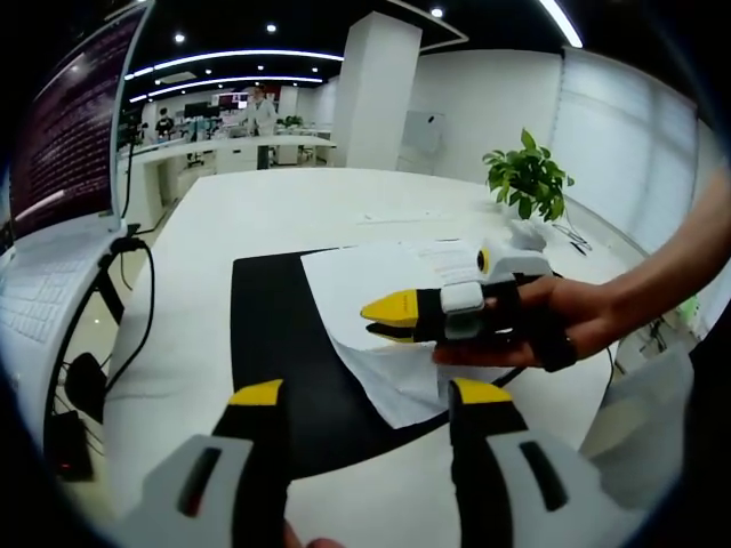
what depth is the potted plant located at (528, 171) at 724 millimeters
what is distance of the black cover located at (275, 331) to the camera 252 millimeters
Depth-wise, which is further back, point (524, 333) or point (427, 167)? Point (427, 167)
